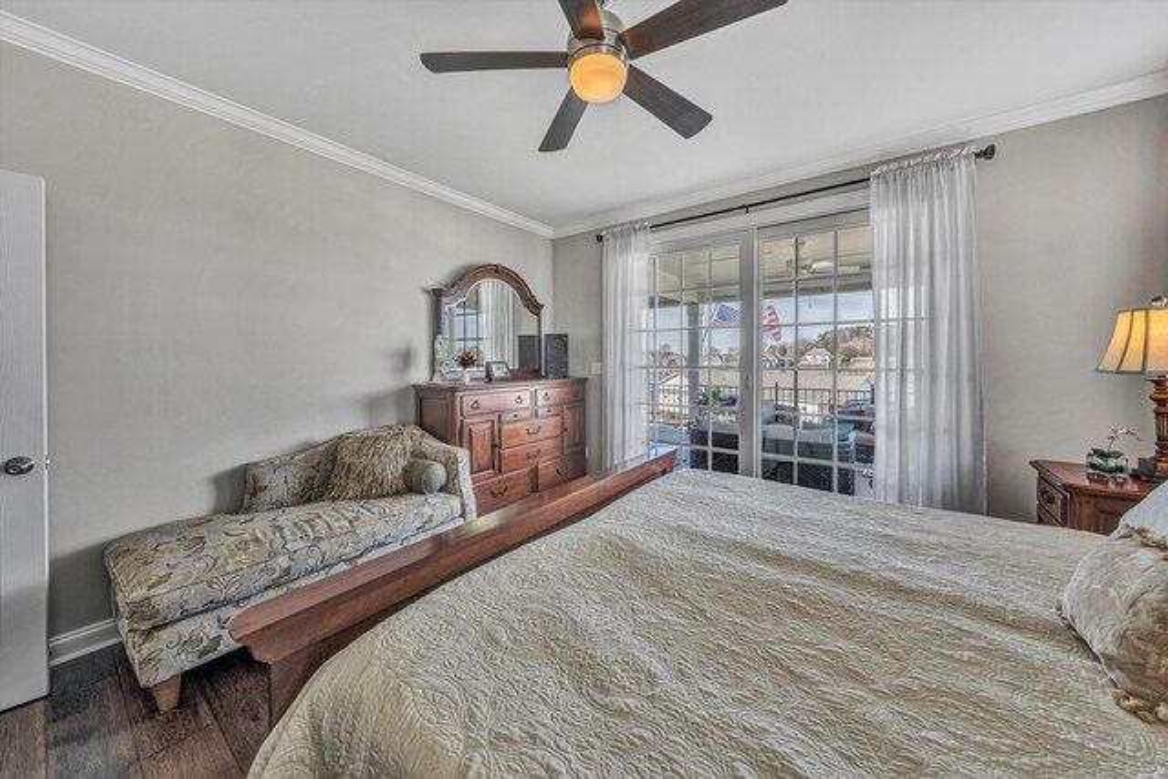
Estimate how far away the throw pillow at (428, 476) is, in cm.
271.0
